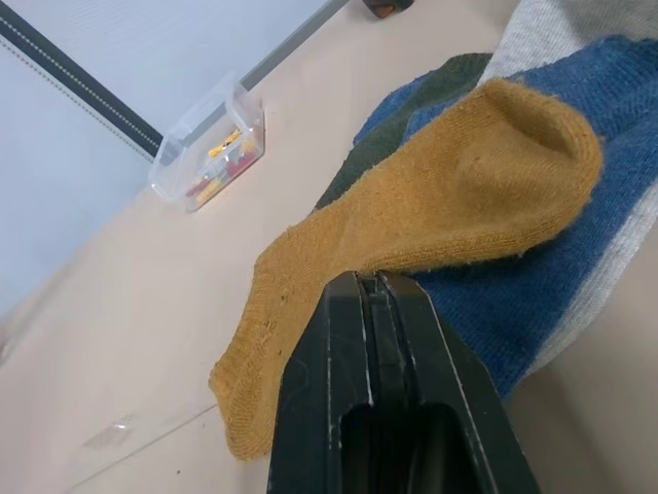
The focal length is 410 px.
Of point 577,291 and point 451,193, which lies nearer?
point 577,291

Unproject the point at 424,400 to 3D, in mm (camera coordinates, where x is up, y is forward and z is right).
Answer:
(-21, 56, 14)

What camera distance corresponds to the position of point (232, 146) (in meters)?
0.336

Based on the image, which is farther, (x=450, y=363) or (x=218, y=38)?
(x=218, y=38)

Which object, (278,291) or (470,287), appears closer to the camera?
(470,287)

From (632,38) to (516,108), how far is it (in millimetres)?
44

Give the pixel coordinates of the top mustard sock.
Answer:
[411,237]

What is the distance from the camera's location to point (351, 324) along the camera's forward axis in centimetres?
6.7

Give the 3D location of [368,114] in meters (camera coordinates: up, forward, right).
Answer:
(0.081, 0.245, 0.027)

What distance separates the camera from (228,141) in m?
0.398

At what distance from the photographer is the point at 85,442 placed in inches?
9.68

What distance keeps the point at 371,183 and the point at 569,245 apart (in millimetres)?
66

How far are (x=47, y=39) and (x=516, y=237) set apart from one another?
69.4 cm

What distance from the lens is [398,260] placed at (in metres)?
0.090

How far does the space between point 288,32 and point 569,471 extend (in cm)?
59.8

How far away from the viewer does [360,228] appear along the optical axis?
0.416 ft

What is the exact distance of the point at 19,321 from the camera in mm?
556

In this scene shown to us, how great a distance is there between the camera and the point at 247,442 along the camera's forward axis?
0.476ft
